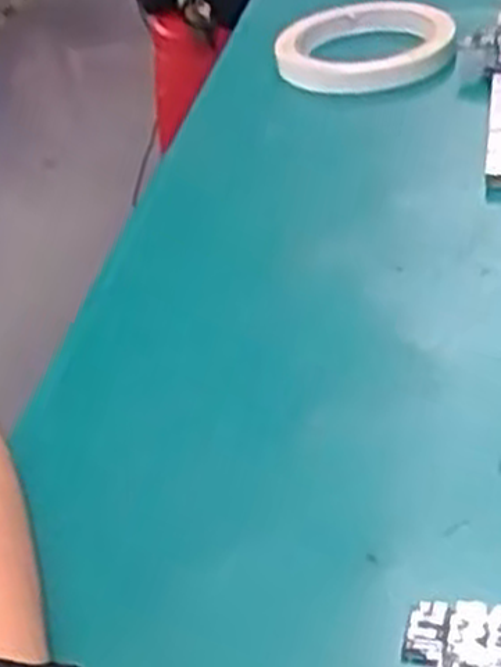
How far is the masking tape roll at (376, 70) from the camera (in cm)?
63.0
